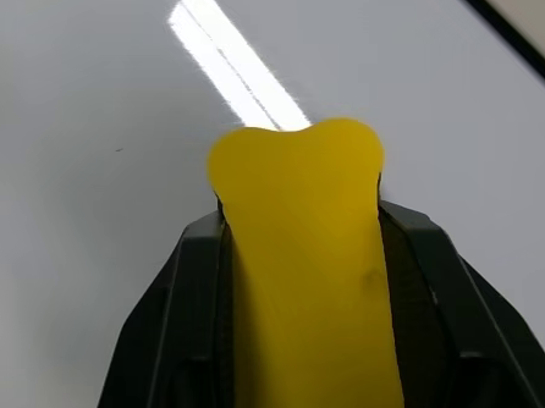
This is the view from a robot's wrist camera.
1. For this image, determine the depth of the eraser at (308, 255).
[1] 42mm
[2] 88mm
2
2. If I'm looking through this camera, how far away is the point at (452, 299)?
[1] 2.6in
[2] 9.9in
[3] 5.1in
1
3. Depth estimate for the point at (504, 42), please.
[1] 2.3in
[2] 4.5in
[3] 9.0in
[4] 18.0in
2
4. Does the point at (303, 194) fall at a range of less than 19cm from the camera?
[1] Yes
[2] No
1
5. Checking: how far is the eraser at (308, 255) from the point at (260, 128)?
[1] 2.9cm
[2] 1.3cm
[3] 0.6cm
1
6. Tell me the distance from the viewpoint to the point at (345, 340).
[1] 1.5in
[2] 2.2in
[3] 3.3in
3
